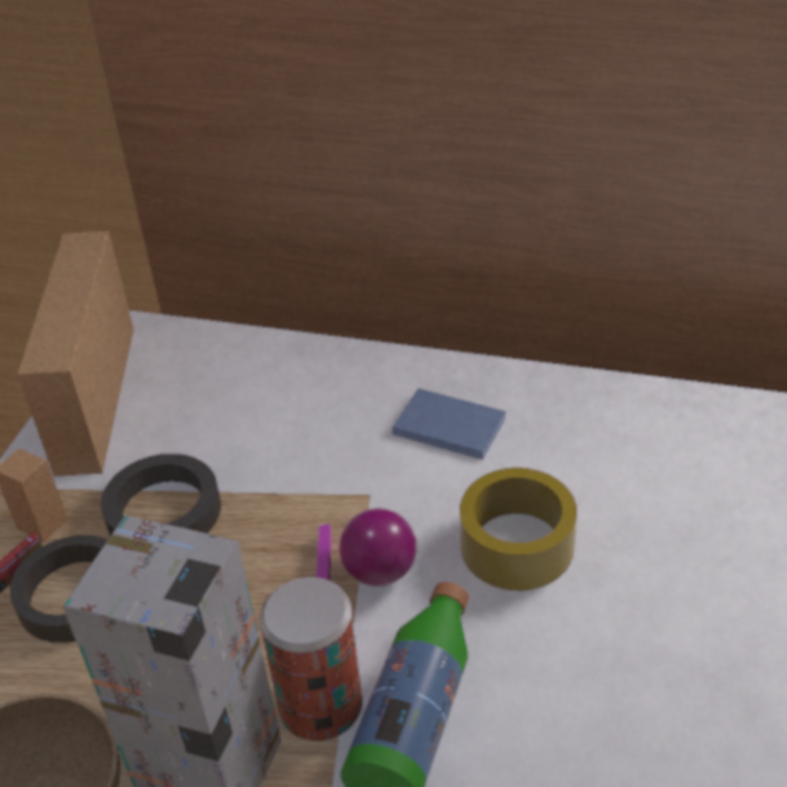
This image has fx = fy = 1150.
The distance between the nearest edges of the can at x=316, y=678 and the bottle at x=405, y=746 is 1 cm.
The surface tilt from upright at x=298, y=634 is 89 deg.
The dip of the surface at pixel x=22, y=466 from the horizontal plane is 1 deg.
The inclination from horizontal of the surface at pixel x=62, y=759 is 38 deg.
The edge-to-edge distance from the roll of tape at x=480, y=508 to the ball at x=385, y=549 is 4 cm.
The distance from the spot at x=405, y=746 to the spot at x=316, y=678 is 8 cm.
